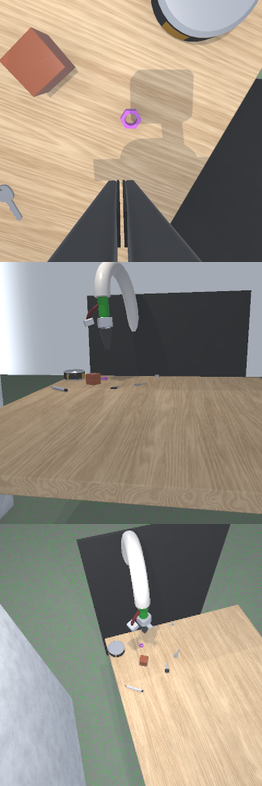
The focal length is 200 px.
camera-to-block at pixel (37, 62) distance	15.9 centimetres
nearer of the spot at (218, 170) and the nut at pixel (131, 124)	the nut at pixel (131, 124)
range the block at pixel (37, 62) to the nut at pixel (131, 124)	10.7 centimetres
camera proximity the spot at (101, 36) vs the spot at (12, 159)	the spot at (101, 36)
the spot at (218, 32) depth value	16.5 centimetres
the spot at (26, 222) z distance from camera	25.3 centimetres
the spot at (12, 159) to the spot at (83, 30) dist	16.4 centimetres
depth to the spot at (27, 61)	15.9 centimetres
